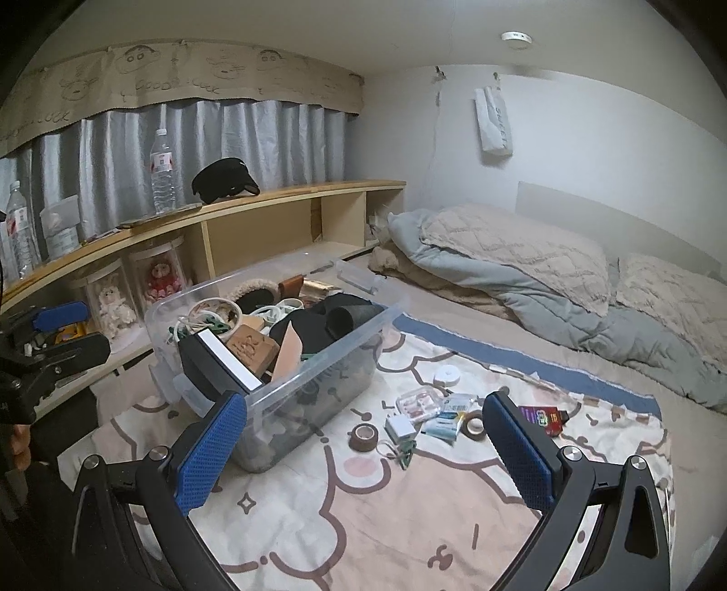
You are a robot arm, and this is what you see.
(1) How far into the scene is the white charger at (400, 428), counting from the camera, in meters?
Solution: about 0.424 meters
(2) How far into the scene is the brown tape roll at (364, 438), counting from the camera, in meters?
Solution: about 0.411 meters
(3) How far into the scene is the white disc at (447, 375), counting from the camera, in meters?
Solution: about 0.548 meters
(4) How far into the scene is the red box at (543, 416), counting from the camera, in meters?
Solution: about 0.406 meters
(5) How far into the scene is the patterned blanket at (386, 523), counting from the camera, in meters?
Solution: about 0.287 meters
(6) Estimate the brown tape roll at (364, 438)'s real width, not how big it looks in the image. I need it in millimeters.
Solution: about 43 millimeters
